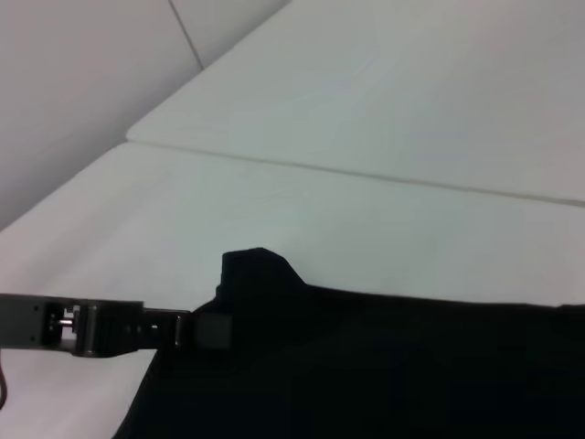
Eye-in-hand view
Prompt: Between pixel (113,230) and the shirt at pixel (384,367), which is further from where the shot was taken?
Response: Pixel (113,230).

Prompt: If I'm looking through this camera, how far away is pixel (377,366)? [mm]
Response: 285 millimetres.

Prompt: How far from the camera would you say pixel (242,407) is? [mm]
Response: 290 millimetres.

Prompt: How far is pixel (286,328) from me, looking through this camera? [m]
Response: 0.333 metres.

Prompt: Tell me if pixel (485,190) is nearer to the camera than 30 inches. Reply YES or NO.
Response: YES.

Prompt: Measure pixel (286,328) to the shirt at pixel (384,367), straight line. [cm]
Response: 7.2 centimetres.

